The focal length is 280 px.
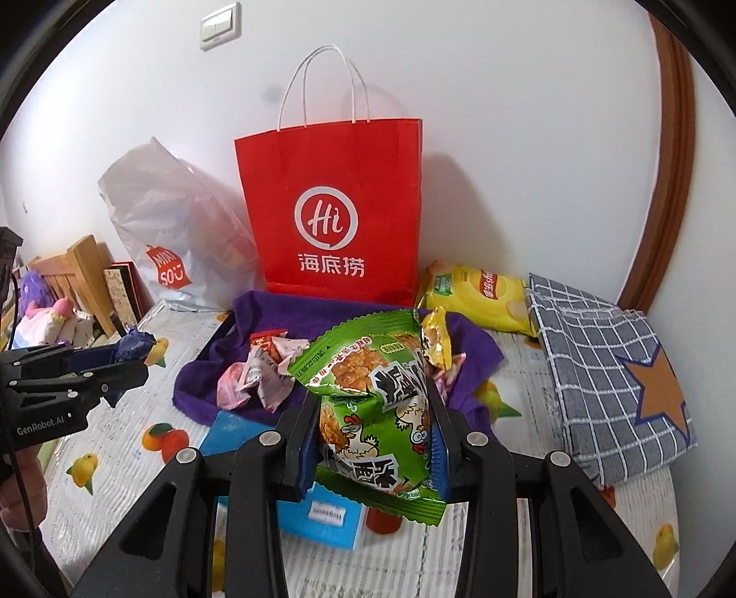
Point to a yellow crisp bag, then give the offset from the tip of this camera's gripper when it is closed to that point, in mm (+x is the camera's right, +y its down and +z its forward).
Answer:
(474,295), offset (144, -63, 261)

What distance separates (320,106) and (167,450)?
20.25 inches

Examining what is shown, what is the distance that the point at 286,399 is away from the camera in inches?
12.06

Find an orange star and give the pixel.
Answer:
(661, 389)

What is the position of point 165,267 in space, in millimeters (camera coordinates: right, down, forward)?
(-352, -78, 382)

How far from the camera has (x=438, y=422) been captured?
0.09 m

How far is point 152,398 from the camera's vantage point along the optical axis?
0.30m

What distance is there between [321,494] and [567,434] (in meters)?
0.25

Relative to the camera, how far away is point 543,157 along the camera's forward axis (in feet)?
1.08

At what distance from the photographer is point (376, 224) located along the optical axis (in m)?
0.32

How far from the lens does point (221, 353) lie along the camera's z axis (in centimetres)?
34.2

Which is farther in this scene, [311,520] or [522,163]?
[522,163]

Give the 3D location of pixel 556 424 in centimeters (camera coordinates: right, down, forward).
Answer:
(21.7, 13.1, 26.6)

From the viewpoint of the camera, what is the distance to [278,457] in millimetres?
70

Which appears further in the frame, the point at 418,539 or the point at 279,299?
the point at 279,299

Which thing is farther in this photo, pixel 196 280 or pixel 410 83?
pixel 196 280

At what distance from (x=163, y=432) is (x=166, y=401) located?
0.05 meters

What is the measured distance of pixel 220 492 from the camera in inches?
2.39

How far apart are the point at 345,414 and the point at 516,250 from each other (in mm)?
451
